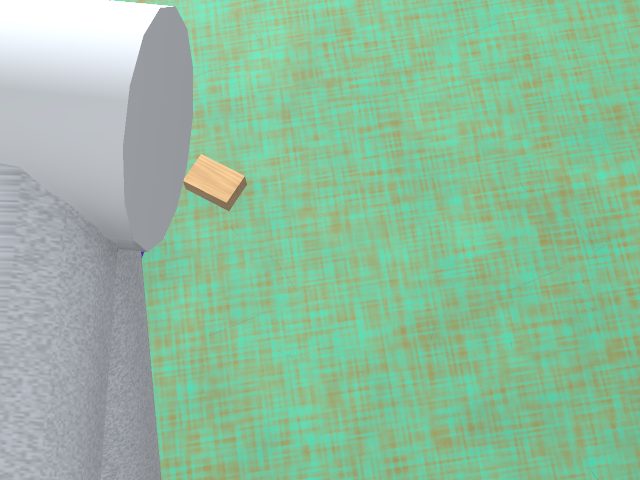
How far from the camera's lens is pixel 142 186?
1.108 feet

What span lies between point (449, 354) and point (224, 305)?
0.153 metres

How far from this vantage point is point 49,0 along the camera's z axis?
0.337 metres

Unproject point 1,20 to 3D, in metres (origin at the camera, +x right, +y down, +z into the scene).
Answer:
(-0.093, -0.064, 0.327)

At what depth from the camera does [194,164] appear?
78.7cm

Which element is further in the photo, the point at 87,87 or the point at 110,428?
the point at 110,428

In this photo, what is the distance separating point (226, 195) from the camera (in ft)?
2.544

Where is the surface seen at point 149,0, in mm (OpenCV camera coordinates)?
(-131, -185, 866)

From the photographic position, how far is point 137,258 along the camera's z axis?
1.261 ft

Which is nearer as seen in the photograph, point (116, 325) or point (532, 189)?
point (116, 325)

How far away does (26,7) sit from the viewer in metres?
0.333

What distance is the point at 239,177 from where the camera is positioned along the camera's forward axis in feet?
2.562

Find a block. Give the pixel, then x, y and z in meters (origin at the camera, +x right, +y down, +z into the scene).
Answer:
[215, 182], at (-0.073, -0.040, 0.780)

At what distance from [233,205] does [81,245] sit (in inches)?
18.08

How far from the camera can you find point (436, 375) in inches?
28.55

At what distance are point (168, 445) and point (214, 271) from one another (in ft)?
0.403

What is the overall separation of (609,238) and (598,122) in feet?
0.298

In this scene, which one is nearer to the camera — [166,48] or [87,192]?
[87,192]
